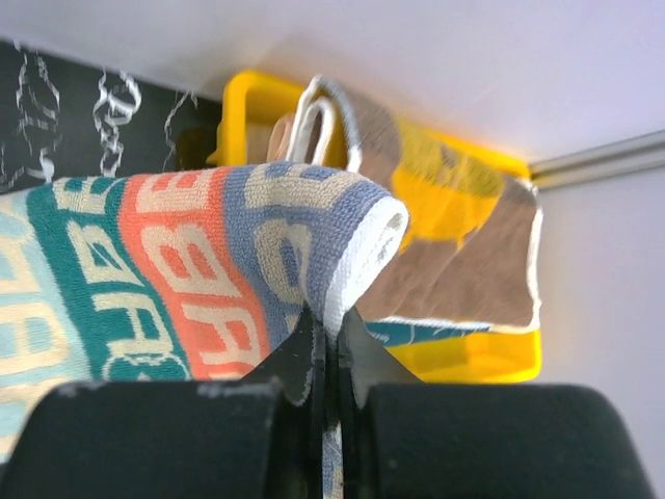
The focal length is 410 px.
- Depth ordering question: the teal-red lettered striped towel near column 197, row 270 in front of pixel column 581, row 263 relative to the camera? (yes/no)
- Yes
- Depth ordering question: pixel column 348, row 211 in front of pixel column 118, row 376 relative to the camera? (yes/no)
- Yes
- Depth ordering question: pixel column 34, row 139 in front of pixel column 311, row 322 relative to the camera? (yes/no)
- No
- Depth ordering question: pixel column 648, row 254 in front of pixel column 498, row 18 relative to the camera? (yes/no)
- No
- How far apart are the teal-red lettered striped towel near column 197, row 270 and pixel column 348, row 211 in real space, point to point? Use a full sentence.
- Measured point to point, the teal-red lettered striped towel near column 197, row 270 and pixel column 348, row 211 are 82 mm apart.
